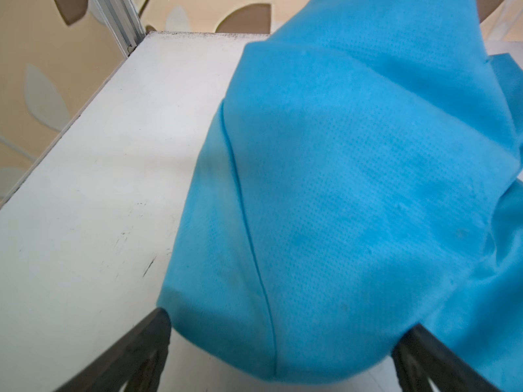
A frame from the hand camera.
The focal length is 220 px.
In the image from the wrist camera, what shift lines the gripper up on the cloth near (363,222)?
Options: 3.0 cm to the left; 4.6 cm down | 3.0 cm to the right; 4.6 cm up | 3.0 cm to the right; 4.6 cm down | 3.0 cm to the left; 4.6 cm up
3.0 cm to the right; 4.6 cm up
